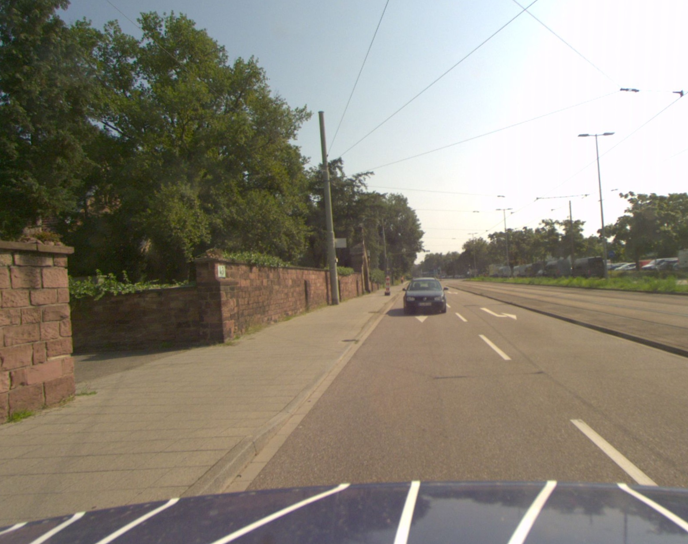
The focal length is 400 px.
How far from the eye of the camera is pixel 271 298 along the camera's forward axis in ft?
45.9

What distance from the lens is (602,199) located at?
77.6 ft

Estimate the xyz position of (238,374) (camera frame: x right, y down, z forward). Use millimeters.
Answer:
(-1753, 1826, 7523)

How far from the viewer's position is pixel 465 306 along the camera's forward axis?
19.4m

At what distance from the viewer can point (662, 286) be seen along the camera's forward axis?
56.0 feet

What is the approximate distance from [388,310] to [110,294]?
11.1 metres

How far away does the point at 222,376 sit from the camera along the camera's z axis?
7454 millimetres

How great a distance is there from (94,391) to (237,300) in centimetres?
459

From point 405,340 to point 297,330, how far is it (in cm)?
388

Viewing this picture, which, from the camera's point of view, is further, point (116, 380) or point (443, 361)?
point (116, 380)

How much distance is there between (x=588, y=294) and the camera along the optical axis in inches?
811

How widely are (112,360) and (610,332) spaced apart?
11.7m

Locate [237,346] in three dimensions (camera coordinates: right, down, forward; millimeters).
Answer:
(-2510, 1870, 10718)

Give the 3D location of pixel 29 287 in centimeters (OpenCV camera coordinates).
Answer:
(-355, 19, 545)

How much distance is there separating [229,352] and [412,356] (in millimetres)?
4403

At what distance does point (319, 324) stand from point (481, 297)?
49.6 ft

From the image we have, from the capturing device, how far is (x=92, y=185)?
2749 centimetres

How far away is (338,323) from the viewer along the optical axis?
551 inches

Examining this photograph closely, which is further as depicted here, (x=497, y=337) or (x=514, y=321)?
(x=514, y=321)

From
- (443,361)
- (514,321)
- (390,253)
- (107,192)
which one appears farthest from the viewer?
(390,253)

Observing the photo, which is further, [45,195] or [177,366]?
[45,195]

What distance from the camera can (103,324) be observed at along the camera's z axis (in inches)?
442

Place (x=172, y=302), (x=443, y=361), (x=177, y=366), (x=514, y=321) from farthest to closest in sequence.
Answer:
(x=514, y=321), (x=172, y=302), (x=177, y=366), (x=443, y=361)
